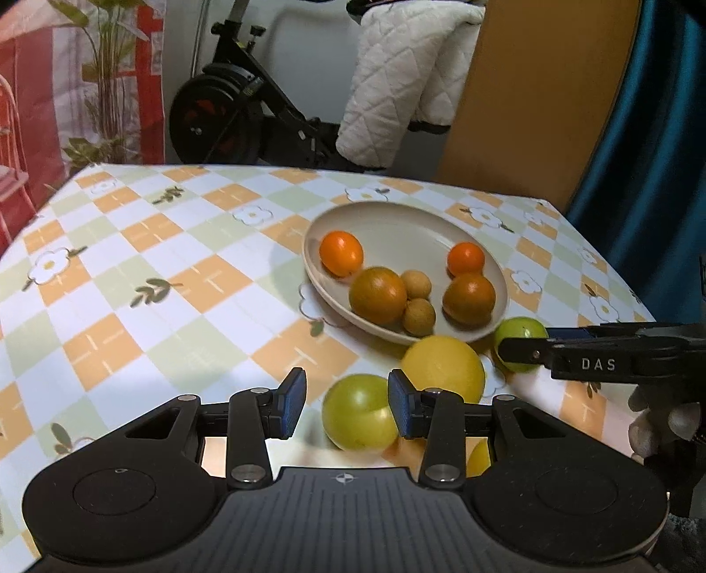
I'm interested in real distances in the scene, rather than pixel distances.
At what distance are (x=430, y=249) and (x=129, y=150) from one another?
95.8cm

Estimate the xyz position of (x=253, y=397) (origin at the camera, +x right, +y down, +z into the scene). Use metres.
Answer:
(-0.029, 0.032, 0.100)

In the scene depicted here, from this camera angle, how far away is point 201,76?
948 millimetres

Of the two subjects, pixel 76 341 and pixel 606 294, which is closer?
pixel 76 341

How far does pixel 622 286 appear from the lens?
404mm

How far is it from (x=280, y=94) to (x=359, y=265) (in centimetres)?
98.2

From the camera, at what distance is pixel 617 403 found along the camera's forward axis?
23.7 cm

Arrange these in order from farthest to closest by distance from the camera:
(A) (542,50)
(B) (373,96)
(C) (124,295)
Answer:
(B) (373,96) → (A) (542,50) → (C) (124,295)

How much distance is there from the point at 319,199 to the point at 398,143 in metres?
0.521

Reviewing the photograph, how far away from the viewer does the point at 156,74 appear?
71.6cm

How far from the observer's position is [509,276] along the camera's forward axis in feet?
1.157

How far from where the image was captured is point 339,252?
27.8 cm

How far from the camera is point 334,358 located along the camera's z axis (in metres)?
0.237

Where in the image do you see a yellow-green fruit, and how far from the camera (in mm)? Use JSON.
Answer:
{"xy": [358, 412], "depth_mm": 166}

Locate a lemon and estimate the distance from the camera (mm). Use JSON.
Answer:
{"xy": [444, 368], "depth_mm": 184}

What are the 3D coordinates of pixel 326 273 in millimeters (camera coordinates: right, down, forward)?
(-16, -21, 287)

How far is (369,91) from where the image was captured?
0.702 m

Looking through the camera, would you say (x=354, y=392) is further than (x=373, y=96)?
No

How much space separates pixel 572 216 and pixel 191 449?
0.802 meters
